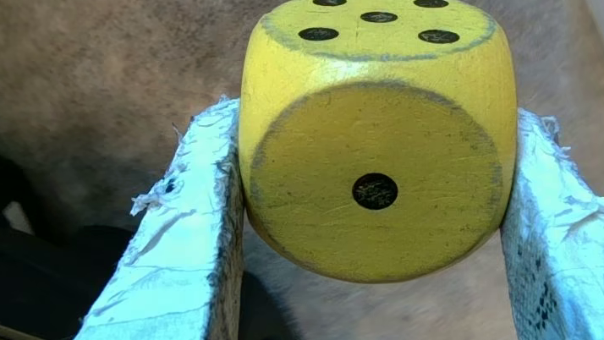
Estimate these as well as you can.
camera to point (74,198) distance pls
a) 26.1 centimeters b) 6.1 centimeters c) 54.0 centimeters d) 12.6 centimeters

c

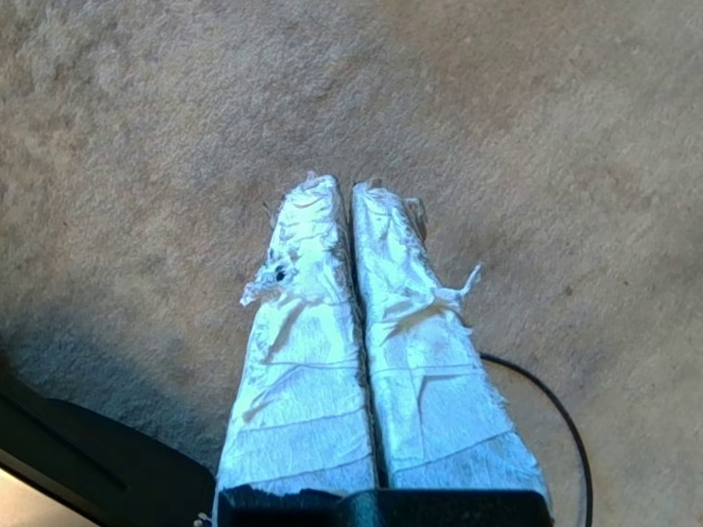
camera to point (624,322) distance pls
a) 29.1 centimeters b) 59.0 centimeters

b

